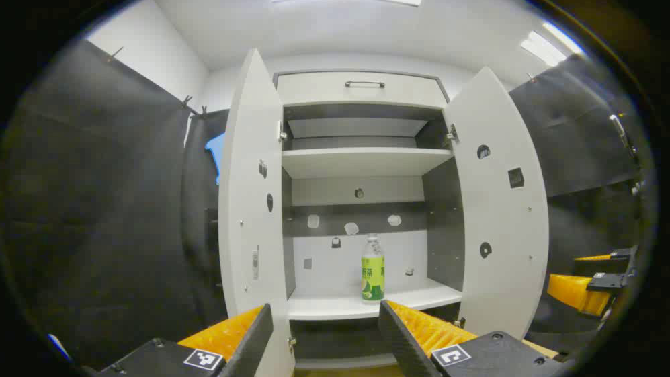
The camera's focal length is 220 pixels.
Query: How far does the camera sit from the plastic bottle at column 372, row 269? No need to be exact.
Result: Its depth is about 49 cm.
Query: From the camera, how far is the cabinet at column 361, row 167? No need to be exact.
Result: Somewhere near 66 cm.
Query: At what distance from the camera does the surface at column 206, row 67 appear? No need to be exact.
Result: It's roughly 134 cm from the lens.
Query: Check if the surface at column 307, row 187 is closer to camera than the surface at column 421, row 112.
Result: No
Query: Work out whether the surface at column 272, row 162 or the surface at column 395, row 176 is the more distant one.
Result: It would be the surface at column 395, row 176.
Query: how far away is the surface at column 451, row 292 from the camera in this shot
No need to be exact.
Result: Roughly 47 cm from the viewpoint.
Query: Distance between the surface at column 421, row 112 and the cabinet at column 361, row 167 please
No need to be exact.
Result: Close to 27 cm.
